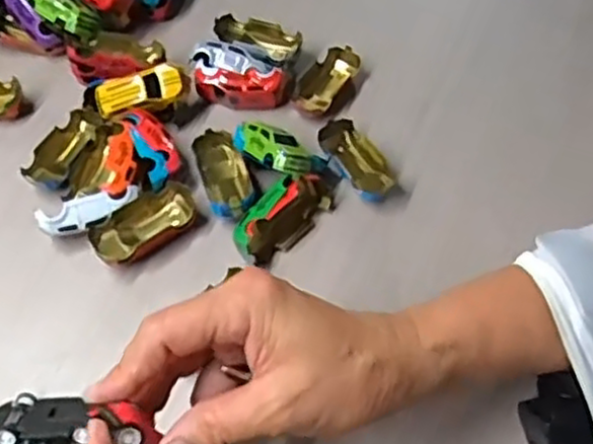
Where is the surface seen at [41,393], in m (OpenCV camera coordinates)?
(-0.136, 0.091, 0.402)

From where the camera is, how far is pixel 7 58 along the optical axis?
55.8 cm

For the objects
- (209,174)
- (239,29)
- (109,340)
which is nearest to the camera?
(109,340)

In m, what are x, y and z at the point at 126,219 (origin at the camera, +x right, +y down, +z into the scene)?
(-0.105, -0.002, 0.454)

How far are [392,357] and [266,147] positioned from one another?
0.180m

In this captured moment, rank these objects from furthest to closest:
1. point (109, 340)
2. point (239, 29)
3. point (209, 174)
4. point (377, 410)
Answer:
point (239, 29), point (209, 174), point (109, 340), point (377, 410)

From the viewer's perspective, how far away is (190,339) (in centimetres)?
31.0

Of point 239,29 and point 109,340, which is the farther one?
point 239,29

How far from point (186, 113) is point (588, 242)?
0.978ft

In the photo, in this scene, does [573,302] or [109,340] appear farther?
[109,340]

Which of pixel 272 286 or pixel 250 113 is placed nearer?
pixel 272 286

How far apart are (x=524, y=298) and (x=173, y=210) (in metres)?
0.225

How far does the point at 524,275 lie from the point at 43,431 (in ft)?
0.827

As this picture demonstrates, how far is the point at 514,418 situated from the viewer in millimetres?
374

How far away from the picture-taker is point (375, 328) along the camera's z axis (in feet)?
1.070

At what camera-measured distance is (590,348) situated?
33.9 centimetres

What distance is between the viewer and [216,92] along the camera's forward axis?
0.512 m

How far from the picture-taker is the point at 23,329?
0.433 metres

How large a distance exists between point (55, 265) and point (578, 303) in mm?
306

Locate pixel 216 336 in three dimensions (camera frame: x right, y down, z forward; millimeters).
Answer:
(-33, 47, 312)

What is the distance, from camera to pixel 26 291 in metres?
0.449

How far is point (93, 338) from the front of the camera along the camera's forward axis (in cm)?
42.5

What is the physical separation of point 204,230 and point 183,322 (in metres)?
0.153
